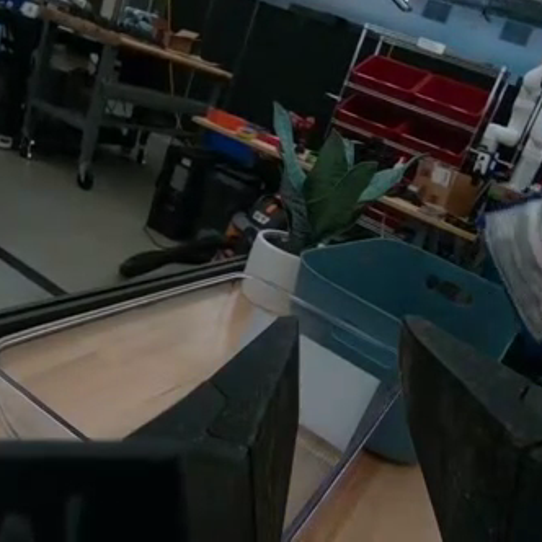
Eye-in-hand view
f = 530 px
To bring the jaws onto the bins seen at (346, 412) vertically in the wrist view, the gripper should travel 19.5 cm down.
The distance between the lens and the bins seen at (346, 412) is 40.2 cm.
